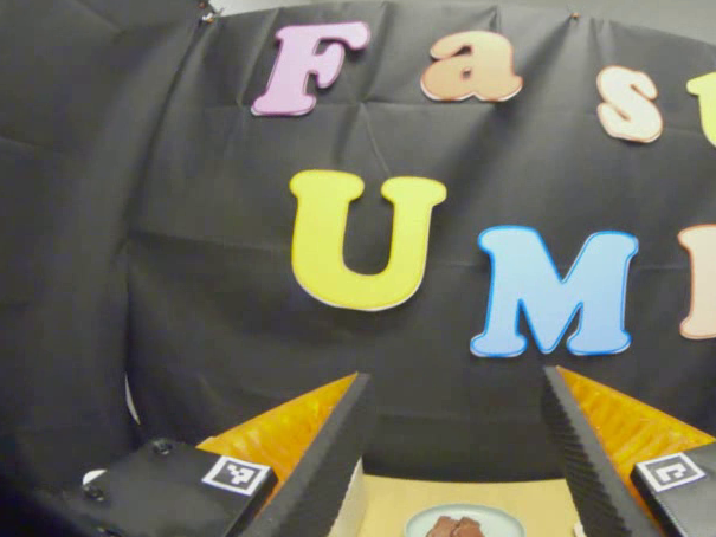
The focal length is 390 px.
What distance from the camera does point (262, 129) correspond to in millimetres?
924

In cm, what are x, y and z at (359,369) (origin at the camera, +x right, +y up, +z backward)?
(-0.7, -26.0, -83.6)

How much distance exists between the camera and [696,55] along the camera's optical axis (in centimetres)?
53.7

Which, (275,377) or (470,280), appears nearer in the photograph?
(470,280)

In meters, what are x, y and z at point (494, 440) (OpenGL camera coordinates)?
(0.280, -0.467, -0.758)

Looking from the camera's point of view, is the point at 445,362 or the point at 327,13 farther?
the point at 327,13

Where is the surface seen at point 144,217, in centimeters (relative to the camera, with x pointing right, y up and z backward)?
(-62.9, 13.6, -96.6)

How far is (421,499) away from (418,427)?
0.20 metres

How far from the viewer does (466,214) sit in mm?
784

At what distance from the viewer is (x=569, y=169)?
2.343ft

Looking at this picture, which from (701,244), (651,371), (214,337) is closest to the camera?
(701,244)

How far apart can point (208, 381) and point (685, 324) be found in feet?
3.79

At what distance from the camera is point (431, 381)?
0.80 meters

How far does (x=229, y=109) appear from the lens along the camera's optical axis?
954 mm

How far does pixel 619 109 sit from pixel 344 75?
72.6cm

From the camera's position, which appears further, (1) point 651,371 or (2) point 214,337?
(2) point 214,337

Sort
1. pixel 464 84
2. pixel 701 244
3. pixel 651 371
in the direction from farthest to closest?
pixel 464 84
pixel 651 371
pixel 701 244

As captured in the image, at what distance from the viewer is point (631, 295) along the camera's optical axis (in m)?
0.67

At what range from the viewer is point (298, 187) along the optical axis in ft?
2.88

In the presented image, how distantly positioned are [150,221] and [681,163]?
4.549 feet

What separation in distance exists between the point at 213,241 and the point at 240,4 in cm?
182.7

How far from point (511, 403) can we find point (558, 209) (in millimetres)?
507

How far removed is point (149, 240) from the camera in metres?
0.96
